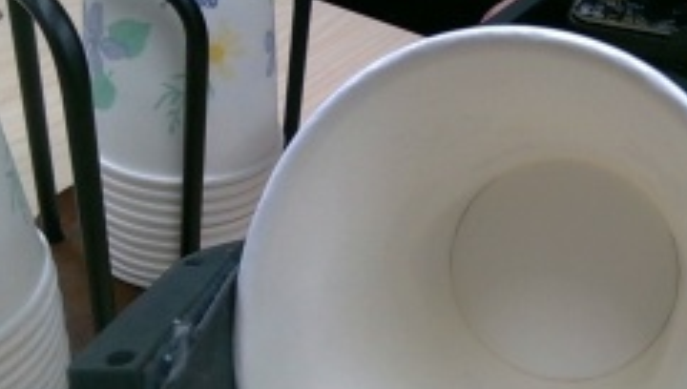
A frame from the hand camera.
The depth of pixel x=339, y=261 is 9.2 cm.
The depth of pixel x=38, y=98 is 22.4 cm.
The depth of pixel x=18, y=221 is 16.2 cm.
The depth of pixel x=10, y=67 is 39.5 cm.
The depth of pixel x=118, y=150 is 21.3 cm.
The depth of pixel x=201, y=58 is 18.3 cm.
